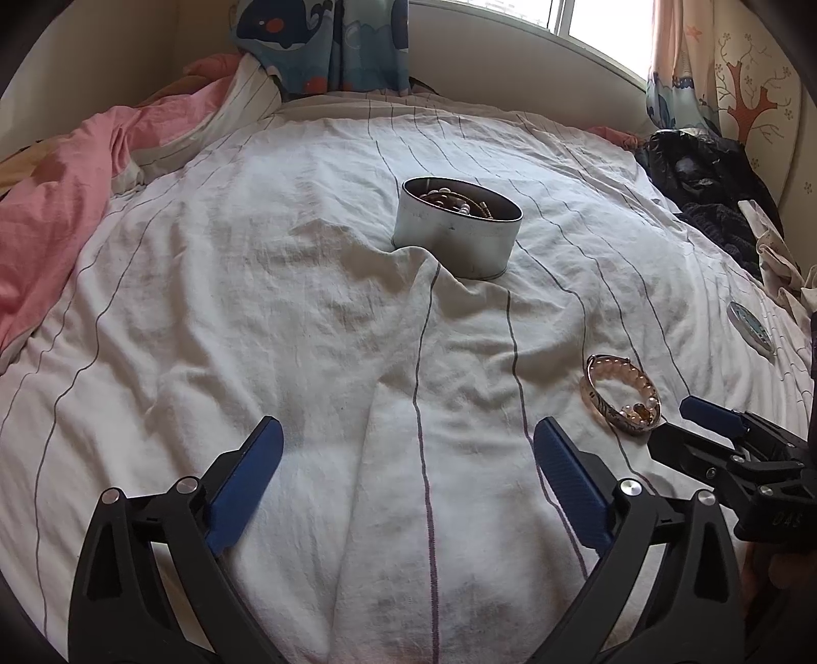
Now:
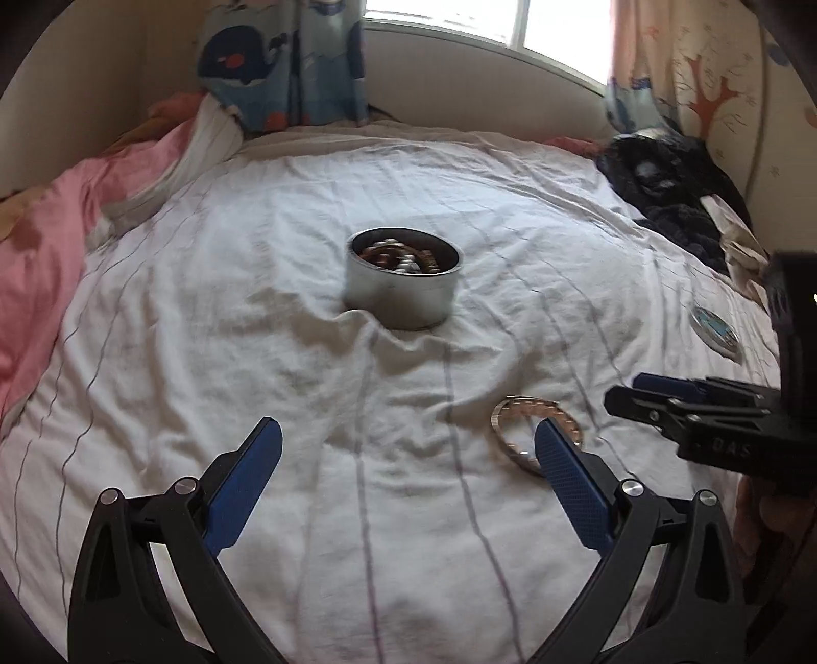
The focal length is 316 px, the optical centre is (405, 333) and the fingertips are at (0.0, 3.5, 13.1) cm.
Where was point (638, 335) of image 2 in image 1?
[685, 317]
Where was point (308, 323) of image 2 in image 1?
[361, 256]
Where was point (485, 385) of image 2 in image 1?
[551, 338]
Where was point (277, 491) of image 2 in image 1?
[314, 443]
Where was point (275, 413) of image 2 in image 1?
[316, 351]
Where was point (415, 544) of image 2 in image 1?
[480, 514]
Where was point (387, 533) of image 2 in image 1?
[449, 496]
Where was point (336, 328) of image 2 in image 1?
[392, 262]
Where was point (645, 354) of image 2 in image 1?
[692, 336]
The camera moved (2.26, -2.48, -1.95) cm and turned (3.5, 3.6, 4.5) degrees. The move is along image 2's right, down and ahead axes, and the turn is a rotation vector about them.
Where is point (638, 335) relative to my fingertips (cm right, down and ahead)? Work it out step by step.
Same point in image 1: (685, 317)
Lens distortion: too large to triangulate
Depth: about 25.2 cm
Right of the camera: about 23.1 cm
Down from the camera: about 0.2 cm
From the fingertips = (right, down, depth) - fingertips = (23.1, 0.2, 25.2) - (0.0, 3.5, 13.1) = (23.1, -3.3, 12.1) cm
Between the fingers? no
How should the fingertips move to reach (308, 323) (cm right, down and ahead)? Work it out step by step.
Same point in image 1: (361, 256)
Lens distortion: small
With the camera's turn undone = (361, 256) rotated by (-3.5, -3.6, -4.5) degrees = (336, 280)
Shift in y = 280 - 323 = -43 px
Pixels from centre = 280 - 333 = -53 px
Depth = (focal length * move down - pixels from centre * move ahead) / shift = (316 * (-2.48) - (-53) * (-1.95)) / (-43) = (-783.68 - 103.35) / (-43) = -887.03 / (-43) = 20.6 cm
Right of the camera: about -6.5 cm
Down from the camera: about -0.7 cm
From the fingertips = (right, down, depth) - fingertips = (-6.5, -0.7, 20.6) - (0.0, 3.5, 13.1) = (-6.5, -4.2, 7.5) cm
Between the fingers? no
